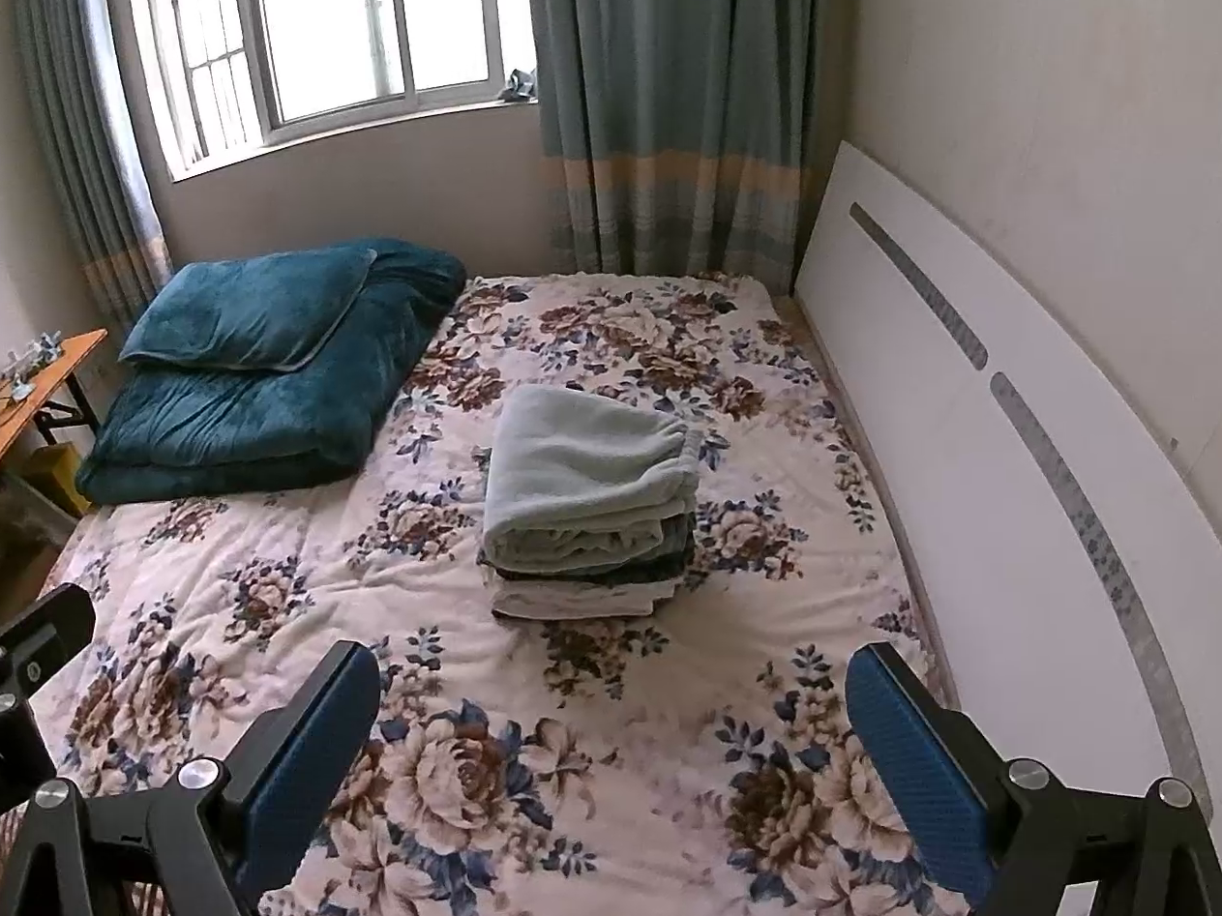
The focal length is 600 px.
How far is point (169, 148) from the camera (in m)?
1.54
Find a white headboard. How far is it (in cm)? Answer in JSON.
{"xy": [1106, 645], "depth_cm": 47.5}
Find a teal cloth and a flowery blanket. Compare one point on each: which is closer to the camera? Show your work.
Teal cloth: pixel (584, 484), depth ≈ 72.4 cm
Flowery blanket: pixel (622, 846), depth ≈ 60.8 cm
Comparison: 60.8 < 72.4
Closer: flowery blanket
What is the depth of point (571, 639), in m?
0.82
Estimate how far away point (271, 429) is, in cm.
103.3
